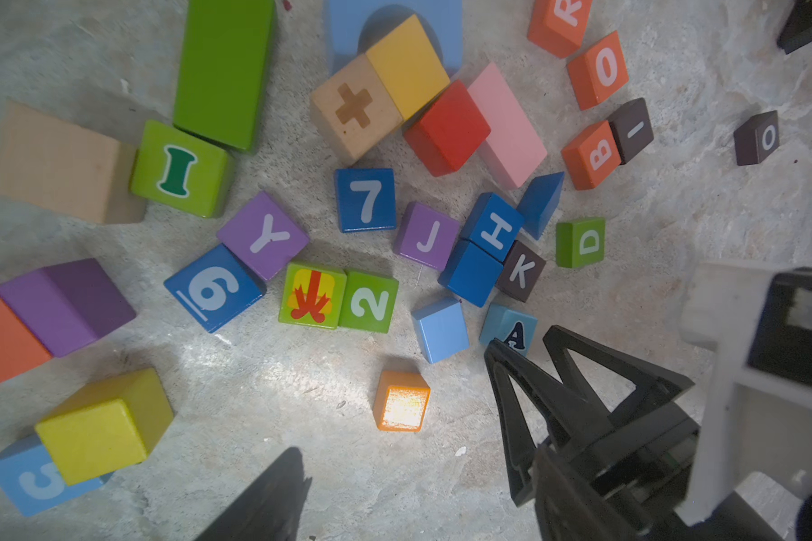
(1) Which direction, left or right, do you sweep the yellow block at pixel (x=100, y=432) to get it farther from the gripper, as the camera sees it?
Solution: left
(2) To get farther from the green block at pixel (x=230, y=26), which way should the gripper slide sideways in the camera's view, left or right?
Solution: right
(3) Is the pixel column number of the yellow block at pixel (x=100, y=432) lower than that of the image's centre column?
Solution: yes
(4) Suppose a grasp at the current spot misses the green block at pixel (x=230, y=26). Seen from the camera, which side of the green block at pixel (x=230, y=26) did the empty grasp land on, left or right?
Solution: right
